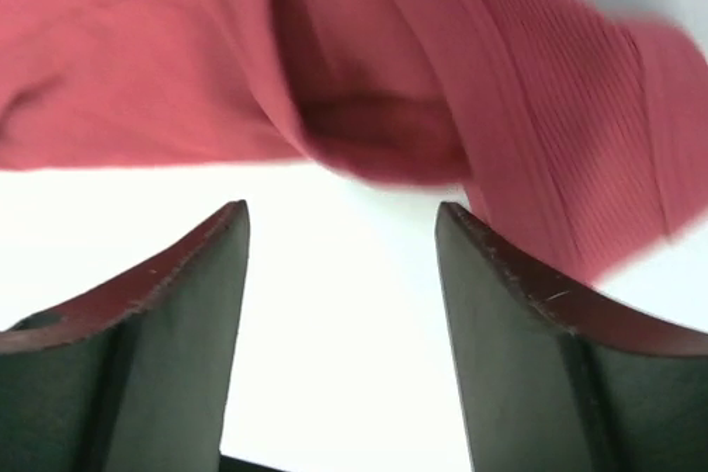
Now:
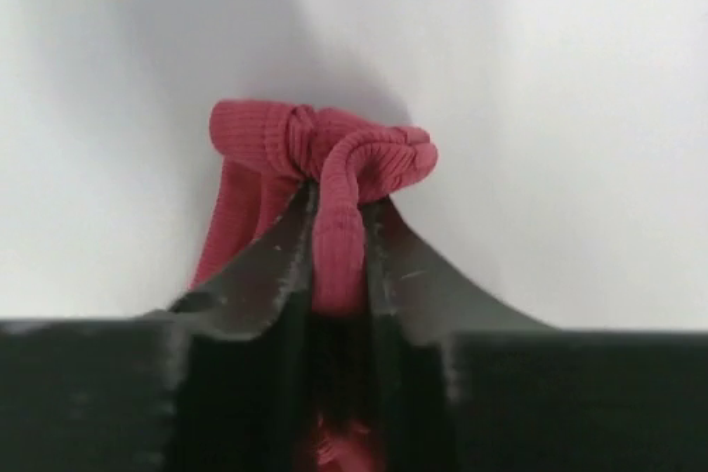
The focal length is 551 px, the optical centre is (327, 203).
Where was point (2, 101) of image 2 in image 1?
out of view
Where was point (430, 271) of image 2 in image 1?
on the gripper
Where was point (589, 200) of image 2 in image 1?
out of view
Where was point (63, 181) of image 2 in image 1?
out of view
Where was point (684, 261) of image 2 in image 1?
out of view
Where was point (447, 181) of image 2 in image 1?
out of view
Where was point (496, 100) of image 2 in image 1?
out of view
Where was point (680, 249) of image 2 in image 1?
out of view
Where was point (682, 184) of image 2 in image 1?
out of view
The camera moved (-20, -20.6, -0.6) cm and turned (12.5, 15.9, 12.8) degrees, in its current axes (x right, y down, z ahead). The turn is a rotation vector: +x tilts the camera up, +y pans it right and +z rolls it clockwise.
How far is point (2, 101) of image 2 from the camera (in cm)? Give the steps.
In image 1: out of view, so can't triangulate
Estimated depth ≈ 17.0 cm
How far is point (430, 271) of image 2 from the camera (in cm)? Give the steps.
In image 1: it moves with the camera, so can't triangulate
Estimated depth ≈ 8.9 cm
